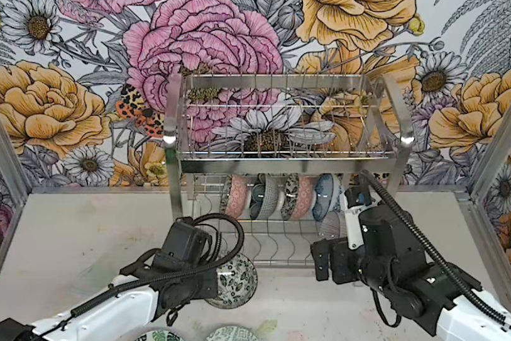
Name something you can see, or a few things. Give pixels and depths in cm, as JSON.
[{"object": "dark blue petal bowl", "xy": [266, 194], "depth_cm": 106.0}, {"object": "black leaf pattern bowl", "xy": [291, 186], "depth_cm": 115.6}]
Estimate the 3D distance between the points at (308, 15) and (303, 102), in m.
0.194
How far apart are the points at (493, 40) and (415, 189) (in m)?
0.413
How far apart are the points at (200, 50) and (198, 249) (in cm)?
46.5
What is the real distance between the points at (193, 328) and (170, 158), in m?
0.375
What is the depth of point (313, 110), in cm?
109.6
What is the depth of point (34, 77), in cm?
101.4
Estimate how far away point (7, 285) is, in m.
1.039
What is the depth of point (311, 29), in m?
0.954
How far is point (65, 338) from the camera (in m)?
0.498
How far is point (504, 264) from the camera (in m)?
1.155
